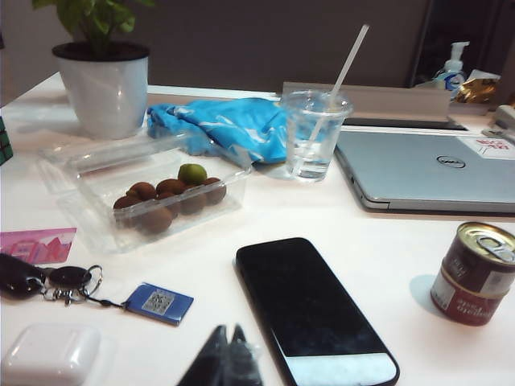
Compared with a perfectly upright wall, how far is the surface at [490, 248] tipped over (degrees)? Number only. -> 87
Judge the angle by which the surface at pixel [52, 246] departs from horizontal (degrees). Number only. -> 0
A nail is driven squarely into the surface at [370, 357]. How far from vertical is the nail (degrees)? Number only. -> 1
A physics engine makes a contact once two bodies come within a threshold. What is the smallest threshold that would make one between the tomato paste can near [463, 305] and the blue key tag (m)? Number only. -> 0.210
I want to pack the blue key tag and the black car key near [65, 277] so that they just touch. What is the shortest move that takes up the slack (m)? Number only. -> 0.041
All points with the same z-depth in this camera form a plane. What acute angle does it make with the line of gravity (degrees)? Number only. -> 31
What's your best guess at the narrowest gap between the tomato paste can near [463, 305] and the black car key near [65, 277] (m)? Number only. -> 0.299
